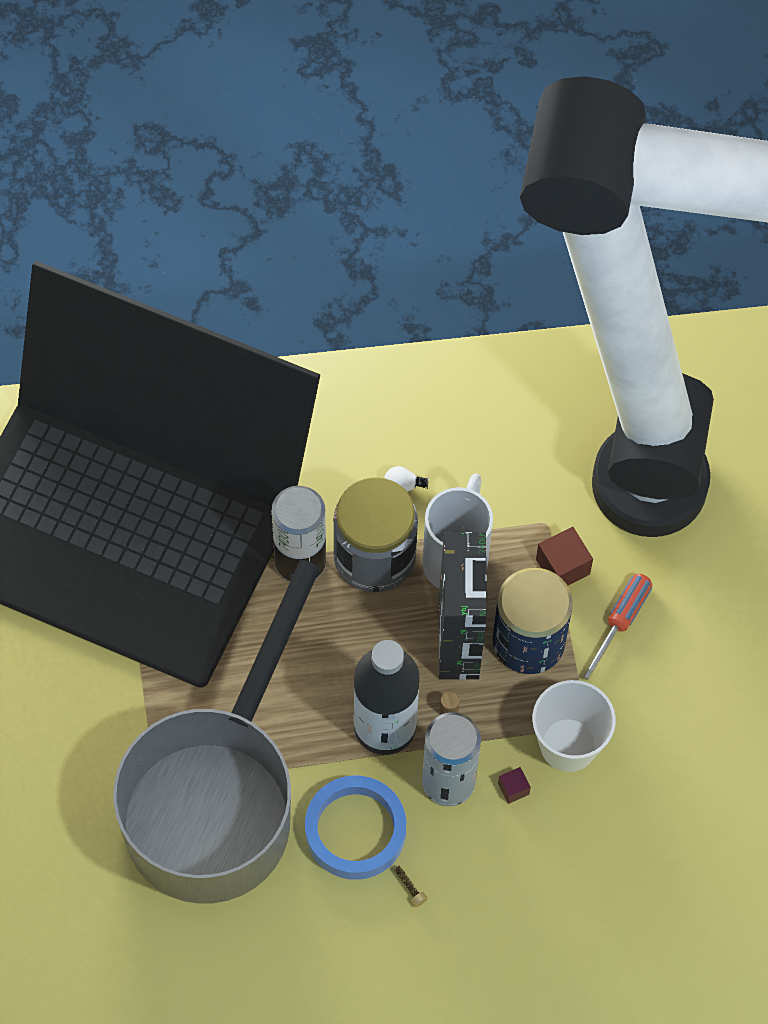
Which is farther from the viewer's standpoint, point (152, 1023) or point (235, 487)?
point (235, 487)

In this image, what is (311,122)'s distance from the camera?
3873 mm

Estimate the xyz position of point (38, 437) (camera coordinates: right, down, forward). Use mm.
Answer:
(-360, -78, 2934)

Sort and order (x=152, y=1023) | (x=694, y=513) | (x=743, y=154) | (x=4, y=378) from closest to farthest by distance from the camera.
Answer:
(x=743, y=154)
(x=152, y=1023)
(x=694, y=513)
(x=4, y=378)

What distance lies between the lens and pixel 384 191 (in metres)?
3.830

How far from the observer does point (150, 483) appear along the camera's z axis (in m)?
2.914

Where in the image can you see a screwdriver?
[623, 613]

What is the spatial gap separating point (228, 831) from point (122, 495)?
37.7 cm

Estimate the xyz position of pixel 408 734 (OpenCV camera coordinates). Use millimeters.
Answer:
(24, 220, 2782)

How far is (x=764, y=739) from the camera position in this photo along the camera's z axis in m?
2.822

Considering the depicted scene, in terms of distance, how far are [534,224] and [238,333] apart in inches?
17.00

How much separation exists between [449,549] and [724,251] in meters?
1.217

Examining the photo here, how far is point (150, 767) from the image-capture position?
9.169ft

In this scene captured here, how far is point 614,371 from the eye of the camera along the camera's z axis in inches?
104.39

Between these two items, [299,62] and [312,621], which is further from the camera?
[299,62]

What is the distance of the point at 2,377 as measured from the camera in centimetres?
370.8

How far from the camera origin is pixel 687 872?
2764mm

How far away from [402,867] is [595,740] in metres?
0.232
